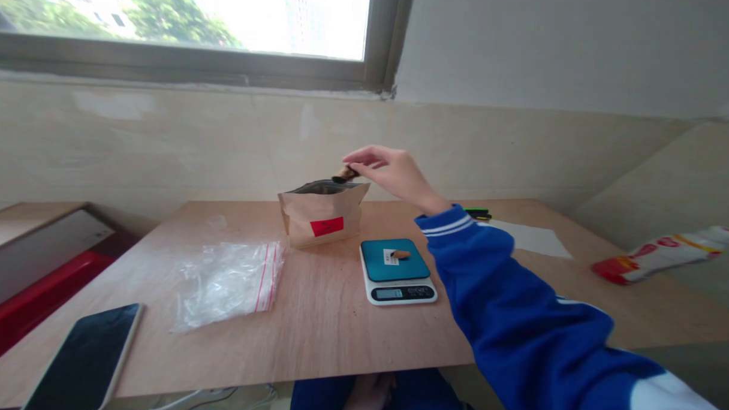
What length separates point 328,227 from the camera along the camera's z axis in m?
0.392

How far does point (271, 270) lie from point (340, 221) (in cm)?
18.3

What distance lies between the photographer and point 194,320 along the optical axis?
26.5 centimetres

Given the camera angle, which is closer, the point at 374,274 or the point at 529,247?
the point at 374,274

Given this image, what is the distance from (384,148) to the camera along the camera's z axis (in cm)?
23.8

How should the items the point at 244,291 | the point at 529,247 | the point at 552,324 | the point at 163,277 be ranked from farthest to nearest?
the point at 529,247
the point at 163,277
the point at 244,291
the point at 552,324

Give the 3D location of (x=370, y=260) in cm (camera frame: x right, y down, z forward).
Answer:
(1.1, 16.0, 40.8)

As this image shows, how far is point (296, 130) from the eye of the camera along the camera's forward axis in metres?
0.460

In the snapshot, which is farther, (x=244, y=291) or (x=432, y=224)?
(x=244, y=291)

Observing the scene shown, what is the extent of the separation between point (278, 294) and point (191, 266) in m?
0.176

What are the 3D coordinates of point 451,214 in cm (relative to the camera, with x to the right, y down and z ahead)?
(9.8, 1.4, 22.3)

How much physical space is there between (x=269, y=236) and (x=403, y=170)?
0.417m

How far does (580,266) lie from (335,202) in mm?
608

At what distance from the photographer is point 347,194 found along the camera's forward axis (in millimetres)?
346

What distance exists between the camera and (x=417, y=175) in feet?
0.763

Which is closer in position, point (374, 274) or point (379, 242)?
point (374, 274)

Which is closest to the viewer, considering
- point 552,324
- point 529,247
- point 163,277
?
point 552,324

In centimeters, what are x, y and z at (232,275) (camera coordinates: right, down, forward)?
(-23.8, 16.8, 32.7)

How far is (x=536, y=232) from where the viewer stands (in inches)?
22.80

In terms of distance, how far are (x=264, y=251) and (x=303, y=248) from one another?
9.1 centimetres

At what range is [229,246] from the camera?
36.6cm

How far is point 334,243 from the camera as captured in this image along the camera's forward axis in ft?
1.547

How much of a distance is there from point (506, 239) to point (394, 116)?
16.59 inches
